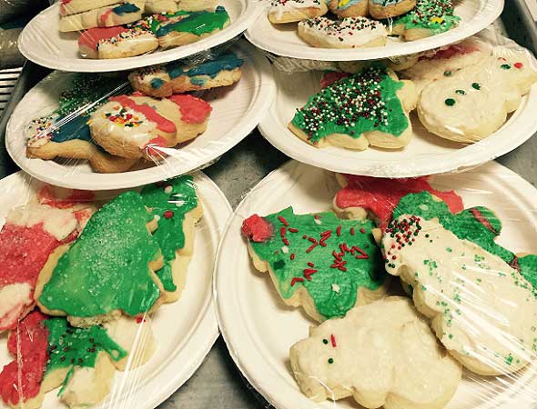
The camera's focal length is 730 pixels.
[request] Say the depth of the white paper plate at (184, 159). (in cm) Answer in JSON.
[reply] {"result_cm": 53.2}
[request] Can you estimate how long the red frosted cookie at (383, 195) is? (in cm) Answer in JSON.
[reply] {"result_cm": 9.0}
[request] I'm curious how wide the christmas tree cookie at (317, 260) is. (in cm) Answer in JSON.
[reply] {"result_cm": 6.6}
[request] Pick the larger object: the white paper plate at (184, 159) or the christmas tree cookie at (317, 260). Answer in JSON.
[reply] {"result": "white paper plate"}
